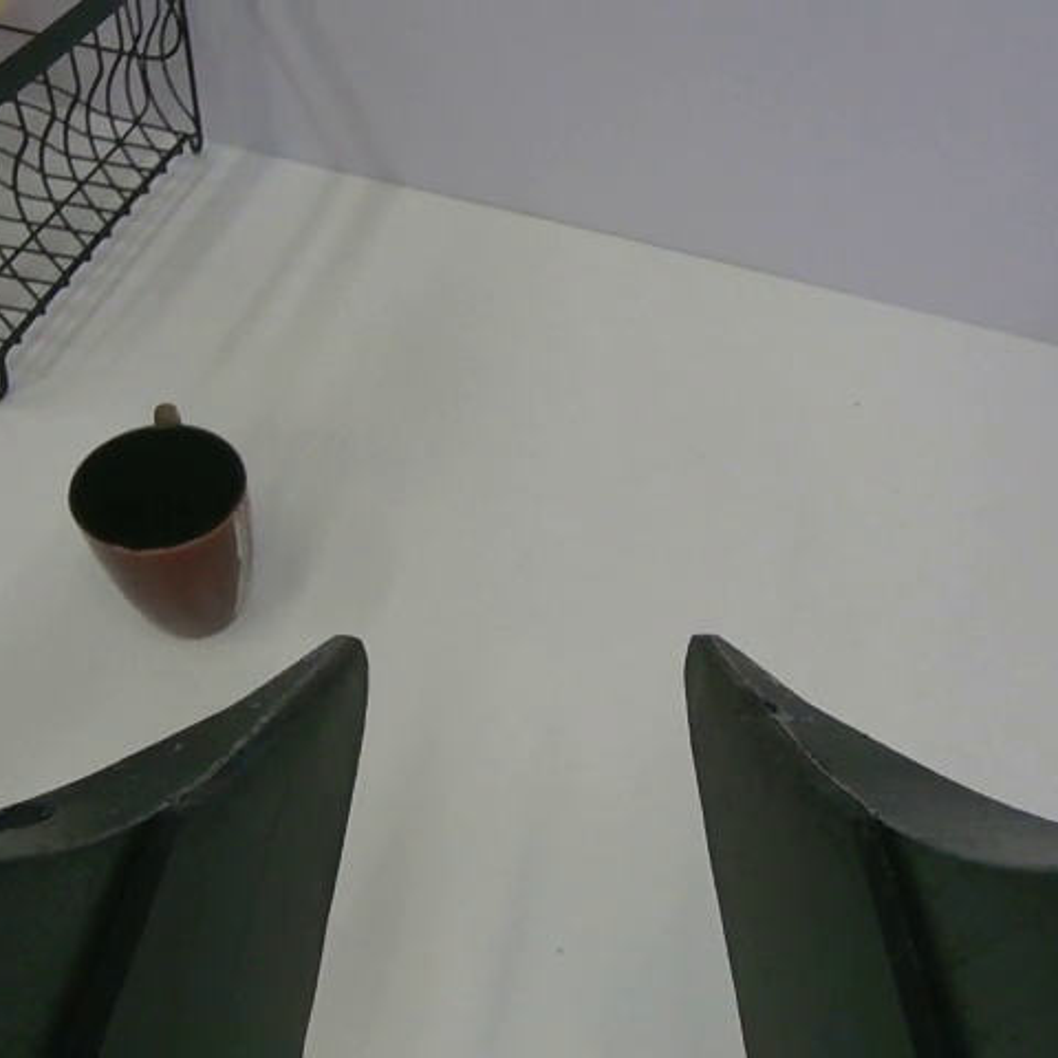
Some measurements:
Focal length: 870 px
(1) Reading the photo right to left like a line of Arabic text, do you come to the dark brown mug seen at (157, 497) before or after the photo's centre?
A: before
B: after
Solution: B
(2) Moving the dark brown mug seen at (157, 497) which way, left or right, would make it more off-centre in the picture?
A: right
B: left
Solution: B
